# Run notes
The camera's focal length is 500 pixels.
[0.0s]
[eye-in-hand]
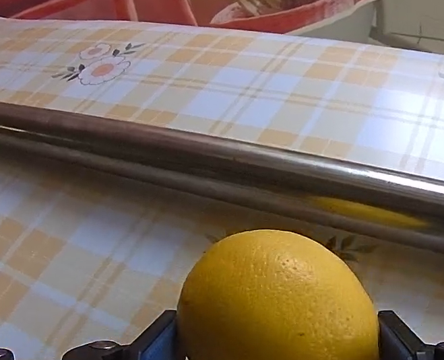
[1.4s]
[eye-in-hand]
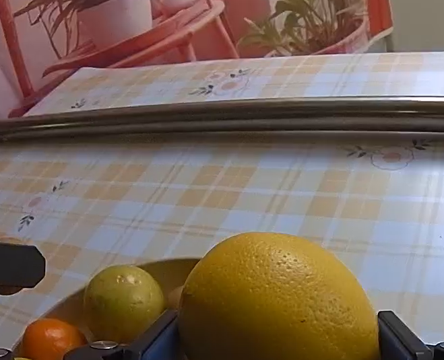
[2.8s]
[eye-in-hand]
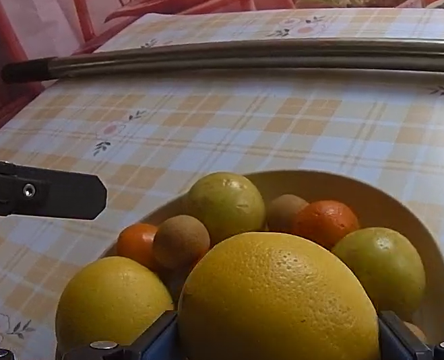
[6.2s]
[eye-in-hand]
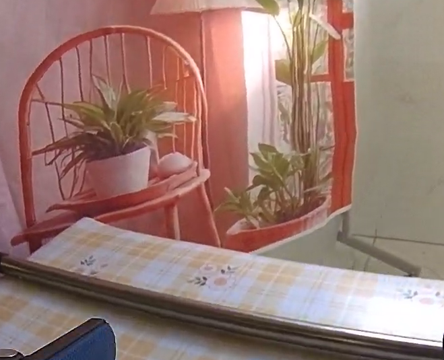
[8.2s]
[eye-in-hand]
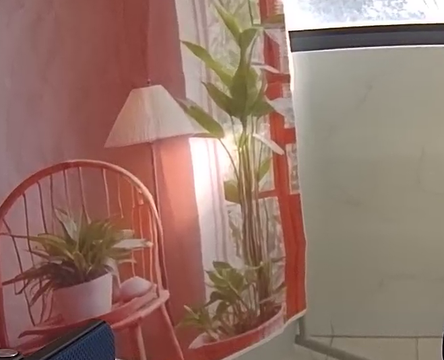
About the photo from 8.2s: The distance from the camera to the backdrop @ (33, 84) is 92 cm.
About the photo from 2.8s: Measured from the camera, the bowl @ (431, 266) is 22 cm away.
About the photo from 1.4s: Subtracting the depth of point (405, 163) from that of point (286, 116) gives 6 cm.
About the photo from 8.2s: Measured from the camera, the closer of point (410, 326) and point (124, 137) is point (124, 137).
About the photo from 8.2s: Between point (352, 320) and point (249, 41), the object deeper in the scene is point (352, 320).
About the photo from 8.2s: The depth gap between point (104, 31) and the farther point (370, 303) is 60 cm.
